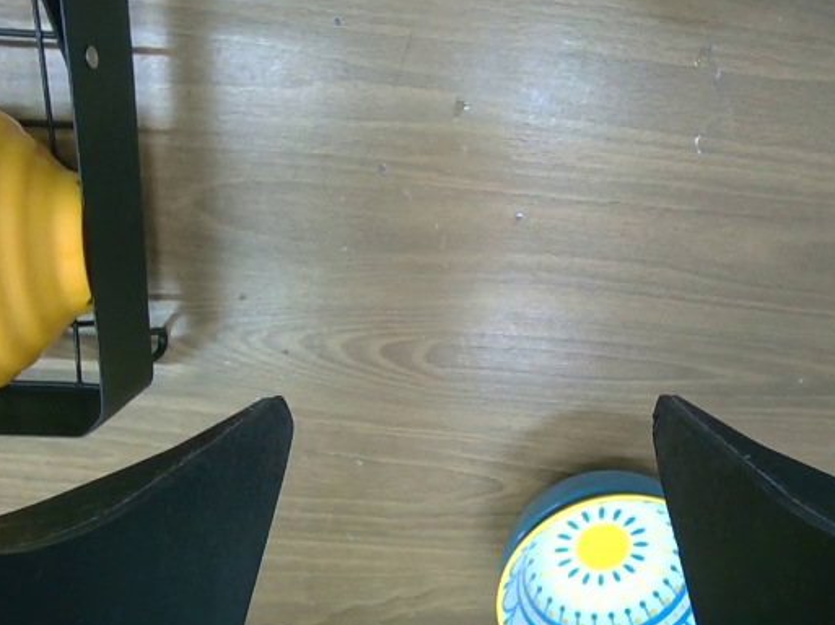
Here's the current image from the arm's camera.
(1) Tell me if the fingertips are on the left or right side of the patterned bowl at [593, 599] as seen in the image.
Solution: left
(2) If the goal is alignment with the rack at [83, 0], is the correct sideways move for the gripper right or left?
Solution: left
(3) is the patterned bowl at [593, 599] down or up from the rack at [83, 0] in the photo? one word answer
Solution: down
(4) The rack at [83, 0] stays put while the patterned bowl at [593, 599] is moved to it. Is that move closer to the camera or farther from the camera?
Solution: closer
